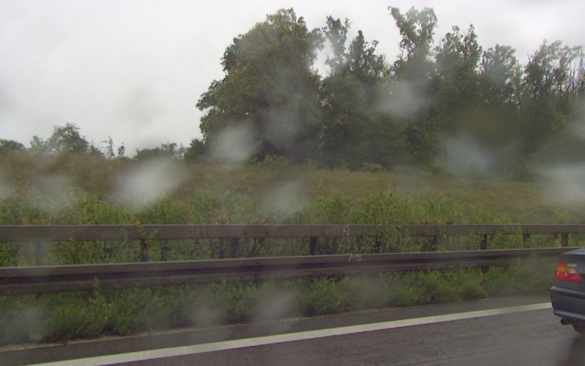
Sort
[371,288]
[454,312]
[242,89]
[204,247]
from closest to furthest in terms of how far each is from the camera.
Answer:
[204,247]
[454,312]
[371,288]
[242,89]

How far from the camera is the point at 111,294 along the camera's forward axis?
652cm

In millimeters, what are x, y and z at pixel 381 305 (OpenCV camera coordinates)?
(1325, 1762, 8481)

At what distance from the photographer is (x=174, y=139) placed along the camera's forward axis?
142 ft

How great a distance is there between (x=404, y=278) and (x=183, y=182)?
1179 inches

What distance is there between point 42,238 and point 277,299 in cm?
307

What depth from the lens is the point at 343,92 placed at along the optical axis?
6414 centimetres

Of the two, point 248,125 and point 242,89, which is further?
point 248,125

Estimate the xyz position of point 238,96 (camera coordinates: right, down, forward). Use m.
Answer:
(-5.36, -8.22, 55.32)

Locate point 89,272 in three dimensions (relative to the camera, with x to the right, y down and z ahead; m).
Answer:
(-2.39, 1.00, 6.40)

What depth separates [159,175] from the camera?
3738 centimetres

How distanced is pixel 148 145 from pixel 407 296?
3651 centimetres

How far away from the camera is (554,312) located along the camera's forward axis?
20.0 feet

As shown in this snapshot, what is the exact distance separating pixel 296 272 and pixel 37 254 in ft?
11.9

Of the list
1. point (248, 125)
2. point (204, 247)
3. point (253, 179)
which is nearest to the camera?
point (204, 247)

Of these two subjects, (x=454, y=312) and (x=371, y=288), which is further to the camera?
(x=371, y=288)

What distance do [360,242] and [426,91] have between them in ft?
229

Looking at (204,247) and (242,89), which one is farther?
(242,89)

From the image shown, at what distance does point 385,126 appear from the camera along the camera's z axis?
64744 millimetres

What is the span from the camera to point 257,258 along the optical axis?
25.2 feet

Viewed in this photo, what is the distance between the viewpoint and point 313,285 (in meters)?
8.00

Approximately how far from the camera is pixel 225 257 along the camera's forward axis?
7.47m

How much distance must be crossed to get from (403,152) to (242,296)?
58515mm
